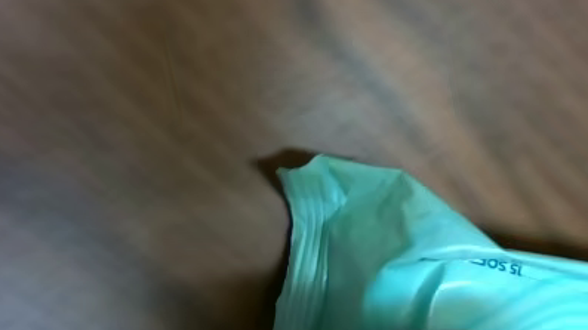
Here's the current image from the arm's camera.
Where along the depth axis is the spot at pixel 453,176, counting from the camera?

Approx. 11.1 cm

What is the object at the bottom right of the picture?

A shiny teal plastic packet

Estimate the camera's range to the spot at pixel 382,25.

Approx. 10.5 cm

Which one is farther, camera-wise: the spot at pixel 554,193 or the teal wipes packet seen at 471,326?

The spot at pixel 554,193

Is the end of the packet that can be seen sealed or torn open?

Sealed

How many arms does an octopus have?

An octopus has eight arms.

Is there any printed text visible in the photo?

Yes, some dark print

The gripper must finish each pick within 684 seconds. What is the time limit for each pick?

684 seconds

